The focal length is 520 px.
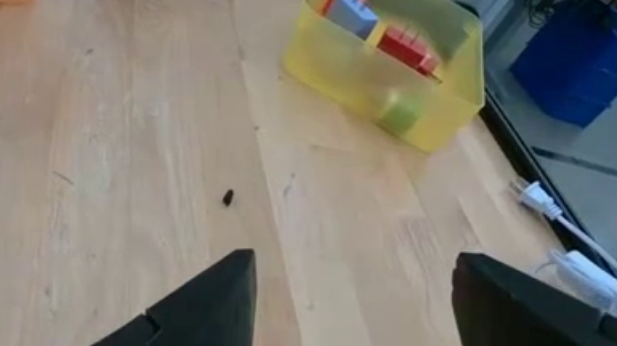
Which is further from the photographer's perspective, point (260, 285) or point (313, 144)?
point (313, 144)

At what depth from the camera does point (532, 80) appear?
335.5cm

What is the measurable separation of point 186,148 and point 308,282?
0.12 m

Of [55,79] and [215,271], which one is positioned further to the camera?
[55,79]

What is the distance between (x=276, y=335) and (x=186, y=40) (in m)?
0.28

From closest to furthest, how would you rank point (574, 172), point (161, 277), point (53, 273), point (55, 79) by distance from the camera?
point (53, 273) → point (161, 277) → point (55, 79) → point (574, 172)

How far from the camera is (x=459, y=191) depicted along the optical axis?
0.47 m

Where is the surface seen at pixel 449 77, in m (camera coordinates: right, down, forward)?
(0.164, -0.110, 0.604)

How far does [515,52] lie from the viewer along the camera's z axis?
352.7cm

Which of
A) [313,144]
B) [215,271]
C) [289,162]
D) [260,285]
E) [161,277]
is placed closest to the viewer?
[215,271]

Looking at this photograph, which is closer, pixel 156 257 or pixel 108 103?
pixel 156 257

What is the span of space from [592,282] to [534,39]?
131.98 inches

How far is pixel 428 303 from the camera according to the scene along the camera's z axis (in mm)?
352

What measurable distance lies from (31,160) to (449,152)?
0.37 meters

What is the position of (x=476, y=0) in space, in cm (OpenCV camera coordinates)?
(115.4, -118.1, 357.1)

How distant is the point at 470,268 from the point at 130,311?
0.20m

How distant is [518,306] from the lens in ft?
0.26

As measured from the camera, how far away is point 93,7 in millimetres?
420

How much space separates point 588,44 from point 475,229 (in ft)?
10.21

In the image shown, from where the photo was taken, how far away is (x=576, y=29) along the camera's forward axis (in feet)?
10.22

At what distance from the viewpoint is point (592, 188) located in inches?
109.85

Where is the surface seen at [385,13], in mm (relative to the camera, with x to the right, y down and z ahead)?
(98, -204, 666)

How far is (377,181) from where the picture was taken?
426 millimetres
